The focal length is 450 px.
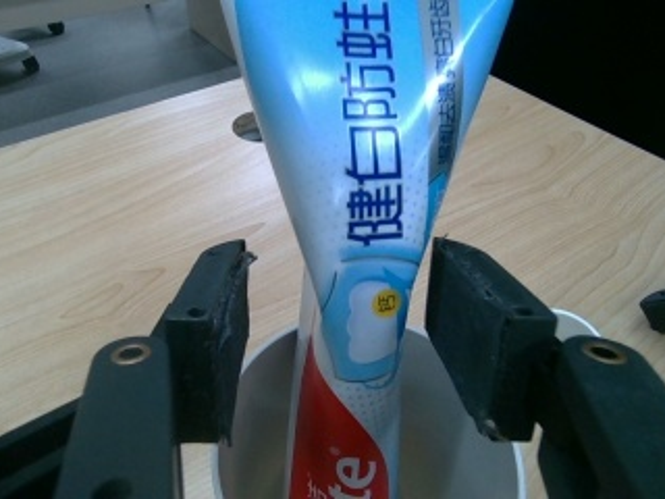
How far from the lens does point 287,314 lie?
251 millimetres

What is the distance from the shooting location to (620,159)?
1.274ft

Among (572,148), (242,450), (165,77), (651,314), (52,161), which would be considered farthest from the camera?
(165,77)

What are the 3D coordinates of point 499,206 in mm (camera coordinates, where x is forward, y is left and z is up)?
(333, -118, 30)

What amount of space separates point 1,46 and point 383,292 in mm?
1968

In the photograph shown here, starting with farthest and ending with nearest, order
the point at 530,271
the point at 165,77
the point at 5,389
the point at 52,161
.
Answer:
the point at 165,77 → the point at 52,161 → the point at 530,271 → the point at 5,389

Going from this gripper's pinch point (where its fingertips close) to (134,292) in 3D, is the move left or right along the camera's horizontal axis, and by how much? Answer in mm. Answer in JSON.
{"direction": "left", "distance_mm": 115}

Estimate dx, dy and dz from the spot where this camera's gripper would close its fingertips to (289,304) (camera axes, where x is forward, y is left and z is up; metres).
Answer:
(0.142, 0.025, -0.025)

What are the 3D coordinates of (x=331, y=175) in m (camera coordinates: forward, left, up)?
(0.067, 0.000, 0.011)

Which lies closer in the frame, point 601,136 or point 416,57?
point 416,57

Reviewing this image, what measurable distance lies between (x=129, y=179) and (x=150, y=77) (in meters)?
1.529

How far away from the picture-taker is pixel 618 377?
6.6 cm

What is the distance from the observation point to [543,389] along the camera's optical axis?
7.5cm

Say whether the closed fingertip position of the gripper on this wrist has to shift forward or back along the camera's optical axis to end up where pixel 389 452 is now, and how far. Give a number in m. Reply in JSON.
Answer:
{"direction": "back", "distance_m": 0.027}

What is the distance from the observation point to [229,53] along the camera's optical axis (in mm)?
1796

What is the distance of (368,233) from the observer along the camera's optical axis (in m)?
0.068

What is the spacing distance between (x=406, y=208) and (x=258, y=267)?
8.33 inches

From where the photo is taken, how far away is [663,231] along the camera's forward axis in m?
0.328

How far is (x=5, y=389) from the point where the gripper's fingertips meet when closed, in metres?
0.193

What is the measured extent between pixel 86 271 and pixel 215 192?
10.2cm

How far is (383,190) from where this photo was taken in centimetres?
6.8

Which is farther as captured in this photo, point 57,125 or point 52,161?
point 57,125

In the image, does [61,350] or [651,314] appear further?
[651,314]

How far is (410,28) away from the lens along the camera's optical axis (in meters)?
0.069

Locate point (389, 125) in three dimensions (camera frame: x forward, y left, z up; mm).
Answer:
(67, -8, 18)

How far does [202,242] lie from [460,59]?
9.30 inches

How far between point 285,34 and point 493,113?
0.402 meters
